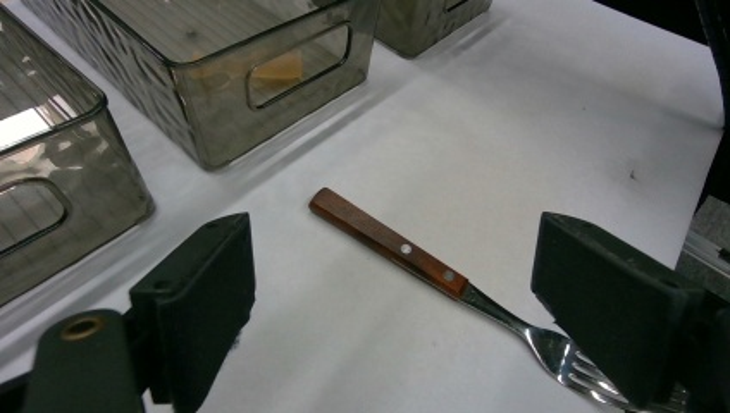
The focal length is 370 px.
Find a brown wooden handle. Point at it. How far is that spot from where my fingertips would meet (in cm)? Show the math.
Where the fingertips would meet: at (398, 228), depth ≈ 11.2 cm
Brown wooden handle: at (331, 205), depth ≈ 21.2 cm
Ahead = object depth − fingertip depth = 21.2 − 11.2 = 10.0 cm
Right of the fingertips ≈ -2.9 cm
Down from the fingertips ≈ -0.7 cm
Distance = √(ahead² + right² + down²) = √(10.0² + (-2.9)² + (-0.7)²) = 10.4 cm
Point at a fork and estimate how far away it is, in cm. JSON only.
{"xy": [567, 363], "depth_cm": 18.6}
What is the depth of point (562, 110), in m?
0.31
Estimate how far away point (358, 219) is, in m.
0.21
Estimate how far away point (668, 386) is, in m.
0.07
